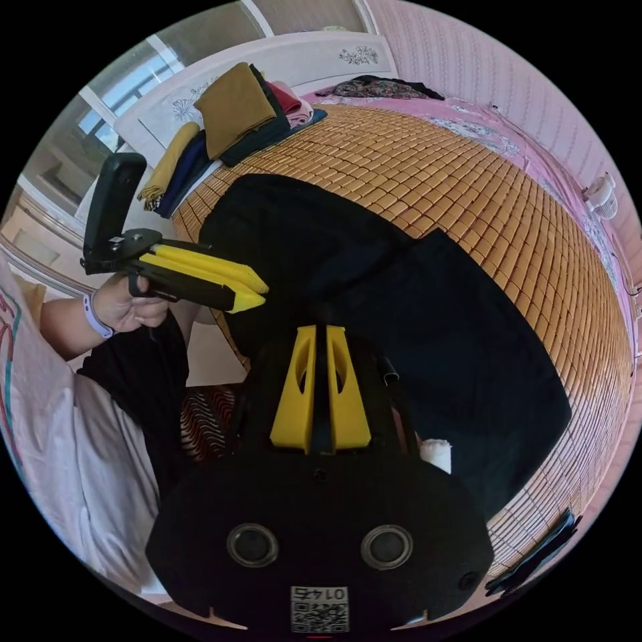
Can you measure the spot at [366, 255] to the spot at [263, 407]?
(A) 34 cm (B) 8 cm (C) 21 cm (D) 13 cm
C
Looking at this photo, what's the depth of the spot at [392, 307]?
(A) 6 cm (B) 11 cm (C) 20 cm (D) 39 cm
C
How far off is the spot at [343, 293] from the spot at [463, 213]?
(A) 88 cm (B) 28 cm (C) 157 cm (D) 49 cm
B
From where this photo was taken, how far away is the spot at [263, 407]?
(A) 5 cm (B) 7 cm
B
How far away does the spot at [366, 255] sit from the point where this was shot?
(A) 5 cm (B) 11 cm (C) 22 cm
C
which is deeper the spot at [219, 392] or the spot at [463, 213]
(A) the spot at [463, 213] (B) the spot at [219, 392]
B
